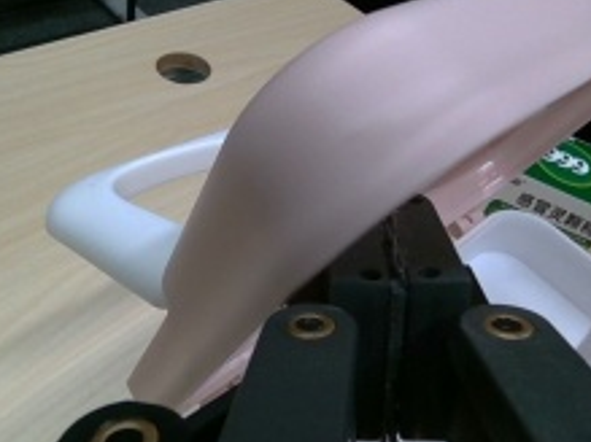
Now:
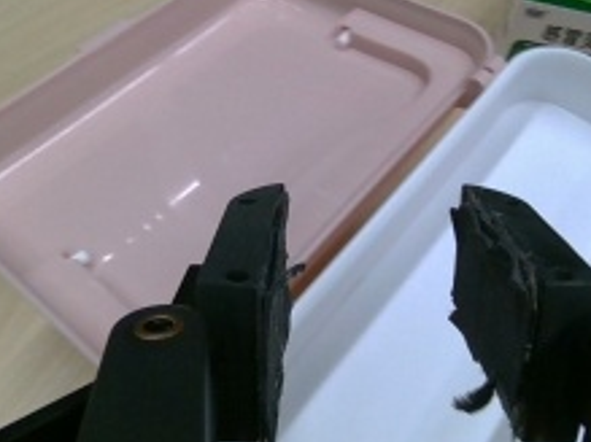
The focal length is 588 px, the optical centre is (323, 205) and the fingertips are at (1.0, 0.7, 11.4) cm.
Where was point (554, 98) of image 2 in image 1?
[520, 255]
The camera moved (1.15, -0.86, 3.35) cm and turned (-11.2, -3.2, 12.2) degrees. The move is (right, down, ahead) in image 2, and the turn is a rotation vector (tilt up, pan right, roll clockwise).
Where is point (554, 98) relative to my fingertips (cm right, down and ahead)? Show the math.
In image 1: (520, 255)
Lens distortion: small
With the camera's turn undone = (520, 255) rotated by (11.2, 3.2, -12.2) degrees = (553, 93)
Parallax in y = 93 - 98 = -5 px, too small to triangulate
Depth ~ 26.1 cm
Right of the camera = (x - centre x) * depth / focal length = (554 - 323) * 26.1 / 588 = 10.3 cm
Down from the camera = (y - centre y) * depth / focal length = (98 - 205) * 26.1 / 588 = -4.7 cm
Offset = (right, down, depth) - fingertips = (10.3, -4.7, 26.1) - (1.0, 0.7, 11.4) = (9.3, -5.4, 14.7) cm
Between the fingers? no
